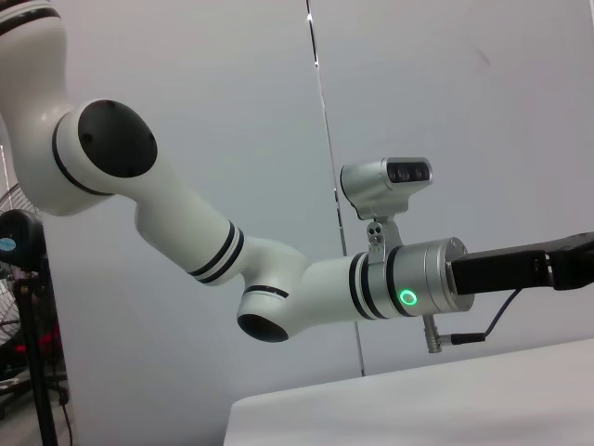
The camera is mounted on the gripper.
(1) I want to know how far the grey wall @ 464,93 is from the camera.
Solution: 0.853 m
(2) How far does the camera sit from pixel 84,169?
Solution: 0.456 m
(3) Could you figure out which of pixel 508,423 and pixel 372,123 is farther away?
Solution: Pixel 372,123
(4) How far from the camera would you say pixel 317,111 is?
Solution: 0.850 m
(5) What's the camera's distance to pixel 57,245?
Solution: 0.839 m
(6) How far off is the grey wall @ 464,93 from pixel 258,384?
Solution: 0.540 m
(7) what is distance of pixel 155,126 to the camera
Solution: 0.842 m
